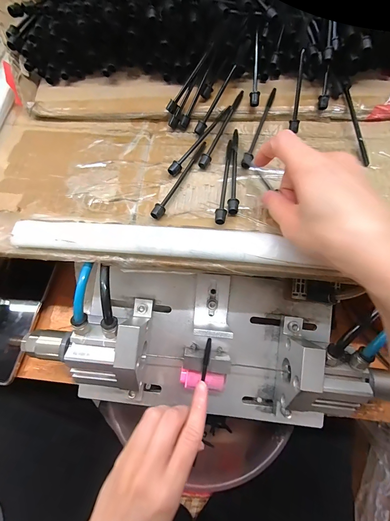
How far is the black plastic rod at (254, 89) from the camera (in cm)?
26.6
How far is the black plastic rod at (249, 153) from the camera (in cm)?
26.7
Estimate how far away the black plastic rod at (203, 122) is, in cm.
27.0
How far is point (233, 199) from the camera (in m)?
0.249
